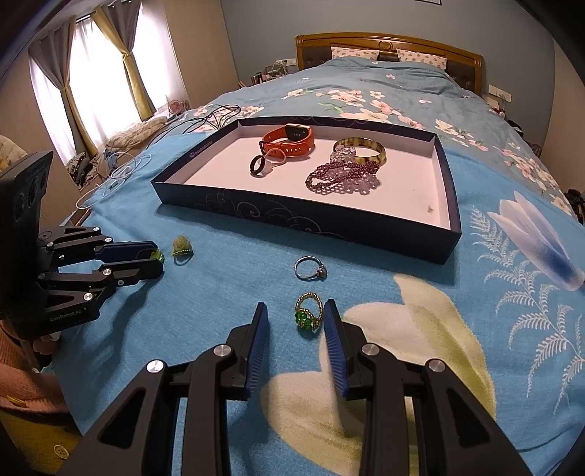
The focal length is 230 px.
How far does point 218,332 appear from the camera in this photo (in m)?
0.128

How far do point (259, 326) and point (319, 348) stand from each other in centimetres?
3.7

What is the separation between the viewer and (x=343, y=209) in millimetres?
138

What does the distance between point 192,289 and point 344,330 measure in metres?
0.112

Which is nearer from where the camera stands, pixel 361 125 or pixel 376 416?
pixel 376 416

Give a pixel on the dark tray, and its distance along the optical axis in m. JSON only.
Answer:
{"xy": [329, 223], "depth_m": 0.153}

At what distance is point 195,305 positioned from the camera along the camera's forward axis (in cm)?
14.2

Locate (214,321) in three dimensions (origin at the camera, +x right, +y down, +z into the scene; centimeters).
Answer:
(-5.1, 4.3, 13.3)

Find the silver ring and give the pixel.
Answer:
(310, 269)

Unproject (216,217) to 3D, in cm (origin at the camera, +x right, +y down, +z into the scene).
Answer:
(-7.1, -3.4, 19.9)

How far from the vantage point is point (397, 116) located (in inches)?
19.91

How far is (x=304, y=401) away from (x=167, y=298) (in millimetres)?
121

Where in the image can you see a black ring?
(259, 165)

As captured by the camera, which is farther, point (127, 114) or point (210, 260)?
point (127, 114)

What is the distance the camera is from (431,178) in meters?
0.198

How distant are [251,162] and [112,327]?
221mm

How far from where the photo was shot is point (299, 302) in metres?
0.134

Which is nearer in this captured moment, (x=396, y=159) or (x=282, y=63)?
(x=396, y=159)

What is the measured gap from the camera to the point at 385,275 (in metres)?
0.137

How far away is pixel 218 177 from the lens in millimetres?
247

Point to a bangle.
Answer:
(360,150)

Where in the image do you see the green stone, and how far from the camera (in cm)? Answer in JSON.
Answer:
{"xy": [308, 314], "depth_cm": 12.3}

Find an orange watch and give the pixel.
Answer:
(289, 141)
